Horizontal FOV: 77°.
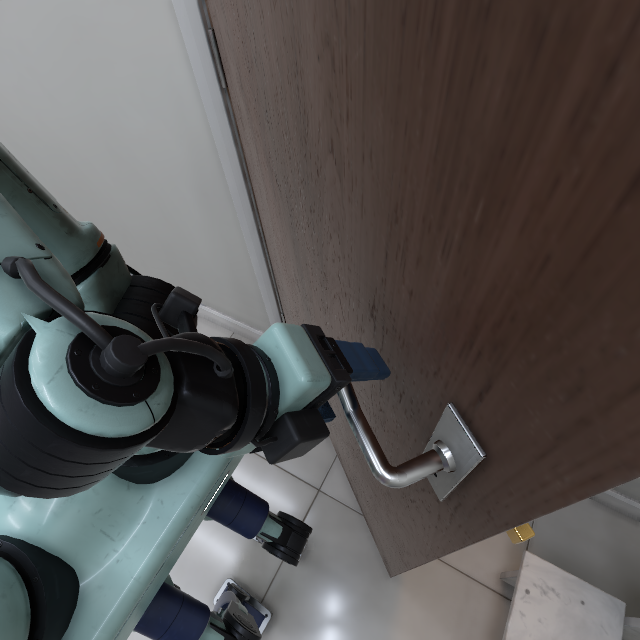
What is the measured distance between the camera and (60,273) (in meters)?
0.181

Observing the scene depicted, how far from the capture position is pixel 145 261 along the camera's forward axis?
1.558 m

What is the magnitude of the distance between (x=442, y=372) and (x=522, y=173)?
160mm

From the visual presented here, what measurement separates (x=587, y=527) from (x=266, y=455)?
4.336 ft

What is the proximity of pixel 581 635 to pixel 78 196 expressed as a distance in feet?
6.136

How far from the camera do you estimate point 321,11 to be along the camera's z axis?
255 mm

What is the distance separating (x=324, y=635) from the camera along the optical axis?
1060mm

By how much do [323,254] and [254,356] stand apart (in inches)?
10.91

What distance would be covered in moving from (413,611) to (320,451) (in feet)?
1.643

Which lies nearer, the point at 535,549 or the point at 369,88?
the point at 369,88

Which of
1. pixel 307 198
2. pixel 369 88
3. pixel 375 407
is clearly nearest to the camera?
pixel 369 88

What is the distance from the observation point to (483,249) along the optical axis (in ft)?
0.606

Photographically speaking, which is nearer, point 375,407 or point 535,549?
point 375,407

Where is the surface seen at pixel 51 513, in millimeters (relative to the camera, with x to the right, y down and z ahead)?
(-297, 214, 439)

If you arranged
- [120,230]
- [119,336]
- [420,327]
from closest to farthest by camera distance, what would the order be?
1. [119,336]
2. [420,327]
3. [120,230]

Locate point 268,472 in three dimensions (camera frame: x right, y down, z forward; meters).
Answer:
(-0.169, 0.501, 1.308)

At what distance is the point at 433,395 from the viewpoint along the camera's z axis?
31.0 centimetres

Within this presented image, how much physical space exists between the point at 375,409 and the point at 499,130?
0.418m

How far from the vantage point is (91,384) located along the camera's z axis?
5.90 inches

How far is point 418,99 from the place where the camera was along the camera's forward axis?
19.1 cm

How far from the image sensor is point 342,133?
0.294 meters

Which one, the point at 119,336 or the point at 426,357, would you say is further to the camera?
the point at 426,357

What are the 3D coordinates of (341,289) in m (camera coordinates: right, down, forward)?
(0.025, -0.036, 0.465)
